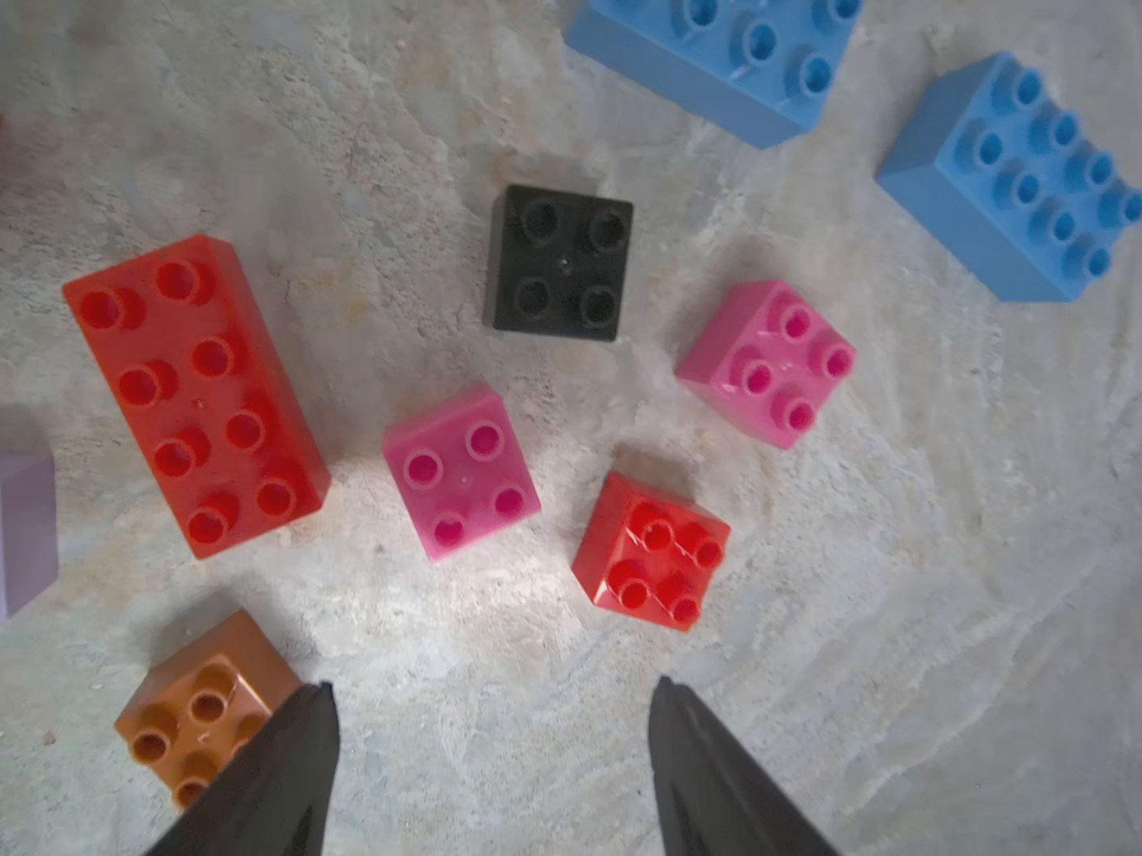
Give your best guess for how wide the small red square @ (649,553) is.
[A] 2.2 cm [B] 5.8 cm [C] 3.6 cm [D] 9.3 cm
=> C
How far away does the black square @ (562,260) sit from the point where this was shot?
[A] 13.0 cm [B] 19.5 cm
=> A
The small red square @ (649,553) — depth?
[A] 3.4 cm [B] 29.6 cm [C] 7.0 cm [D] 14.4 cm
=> D
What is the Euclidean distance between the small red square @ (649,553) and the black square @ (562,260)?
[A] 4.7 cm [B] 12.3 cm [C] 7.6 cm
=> C
